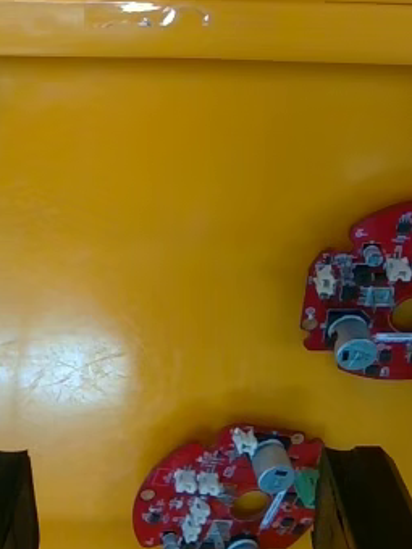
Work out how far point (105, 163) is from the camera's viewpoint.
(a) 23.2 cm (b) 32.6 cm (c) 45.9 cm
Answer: a
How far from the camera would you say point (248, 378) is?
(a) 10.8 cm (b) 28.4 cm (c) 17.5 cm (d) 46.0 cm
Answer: b
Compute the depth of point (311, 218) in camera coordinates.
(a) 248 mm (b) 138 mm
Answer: a
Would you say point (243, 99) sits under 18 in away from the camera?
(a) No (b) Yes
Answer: b
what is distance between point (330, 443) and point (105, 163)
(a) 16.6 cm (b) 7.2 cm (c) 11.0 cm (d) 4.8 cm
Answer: a
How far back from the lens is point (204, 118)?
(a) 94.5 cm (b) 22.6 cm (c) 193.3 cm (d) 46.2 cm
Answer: b
